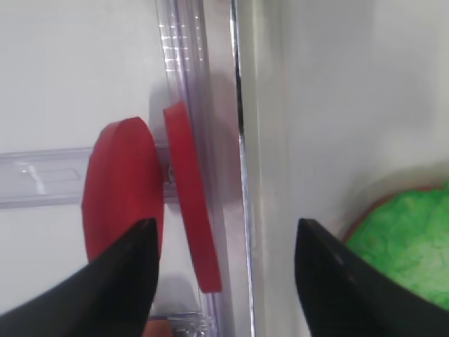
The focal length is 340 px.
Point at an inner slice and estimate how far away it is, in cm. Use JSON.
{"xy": [193, 203], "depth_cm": 11.2}
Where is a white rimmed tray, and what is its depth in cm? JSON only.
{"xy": [295, 105], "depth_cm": 18.1}
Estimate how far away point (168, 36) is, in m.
0.170
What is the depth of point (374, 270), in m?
0.084
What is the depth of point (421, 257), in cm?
19.4
